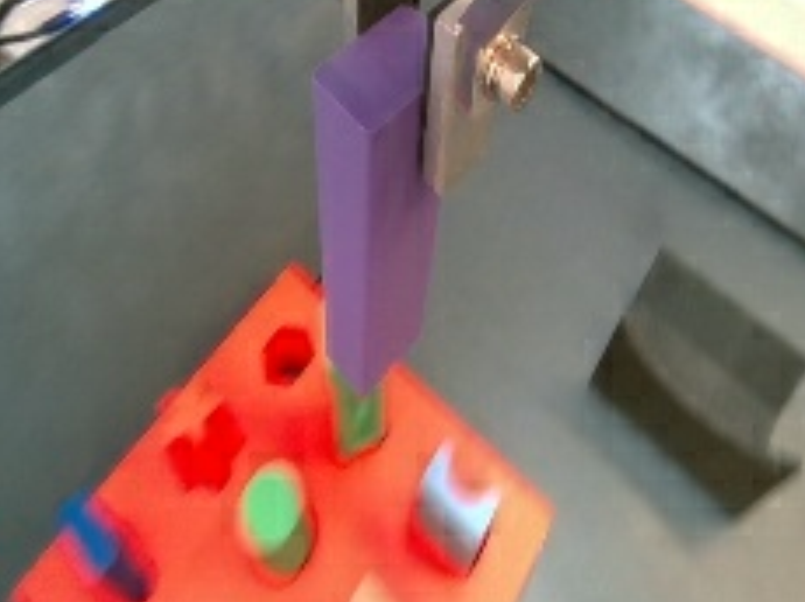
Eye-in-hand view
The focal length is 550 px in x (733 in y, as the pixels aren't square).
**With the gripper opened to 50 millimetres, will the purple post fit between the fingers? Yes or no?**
Yes

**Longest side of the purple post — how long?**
I'd put the purple post at 102 millimetres.

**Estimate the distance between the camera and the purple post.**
145 millimetres or so.

